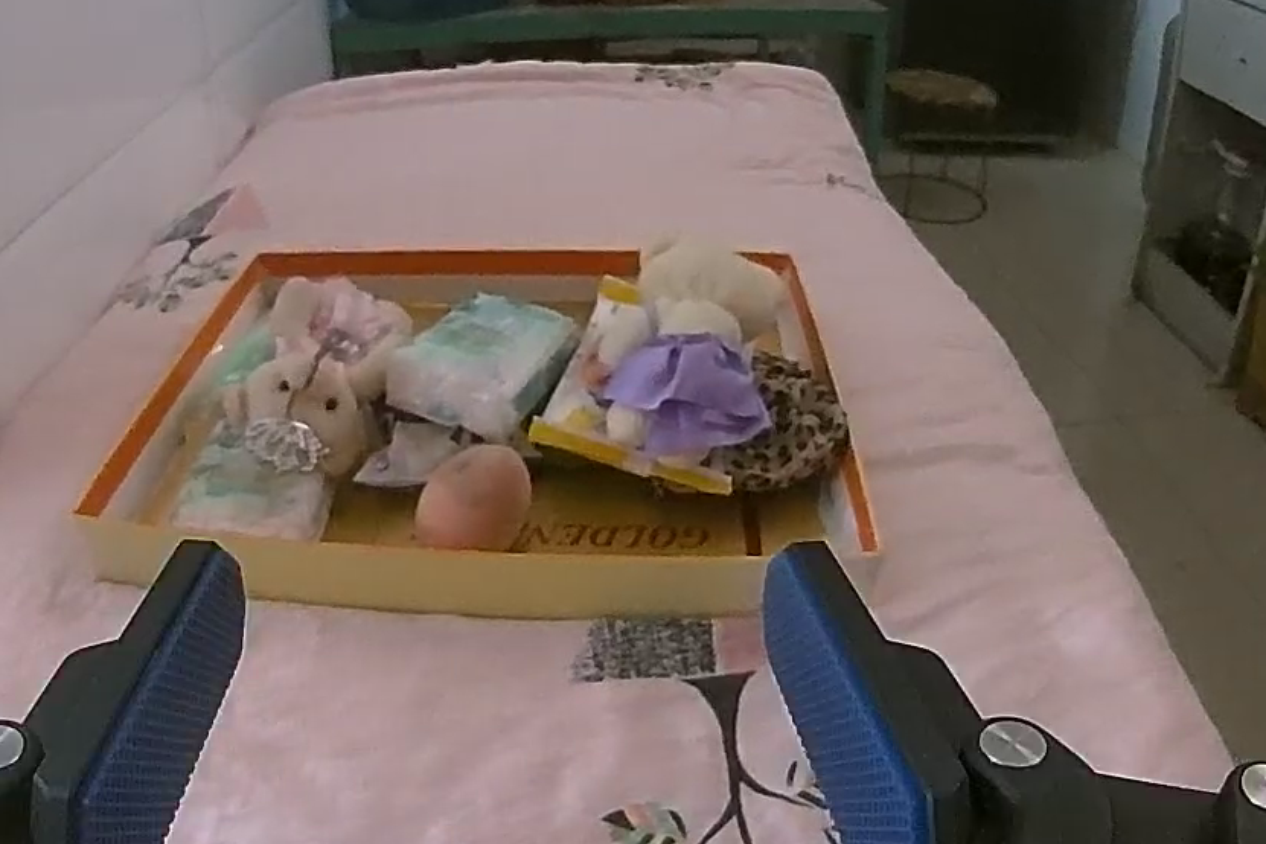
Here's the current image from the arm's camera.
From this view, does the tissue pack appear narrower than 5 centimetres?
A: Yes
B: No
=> B
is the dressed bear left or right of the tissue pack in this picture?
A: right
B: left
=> A
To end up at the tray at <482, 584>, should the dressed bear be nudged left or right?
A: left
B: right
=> A
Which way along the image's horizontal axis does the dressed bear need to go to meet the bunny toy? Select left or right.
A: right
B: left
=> B
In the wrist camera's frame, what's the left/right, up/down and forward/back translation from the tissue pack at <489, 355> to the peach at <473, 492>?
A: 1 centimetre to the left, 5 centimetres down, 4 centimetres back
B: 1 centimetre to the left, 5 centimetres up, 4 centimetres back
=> A
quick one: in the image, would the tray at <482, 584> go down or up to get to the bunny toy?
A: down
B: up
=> B
